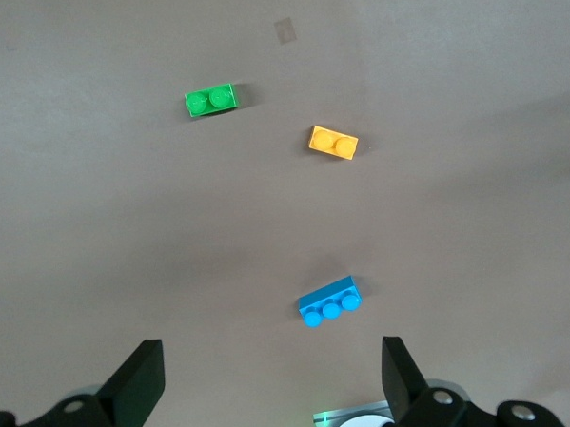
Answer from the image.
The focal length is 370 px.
- To push the green two-stud brick at (215, 99) away from the yellow block at (329, 142), should I put my hand on the left or right side of the green two-stud brick at (215, 99), as seen from the camera? Return JSON.
- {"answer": "right"}
- If a scanner moves across this frame left to right, which of the green two-stud brick at (215, 99) or the yellow block at (329, 142) gets scanned earlier? Return JSON.
- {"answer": "the green two-stud brick"}
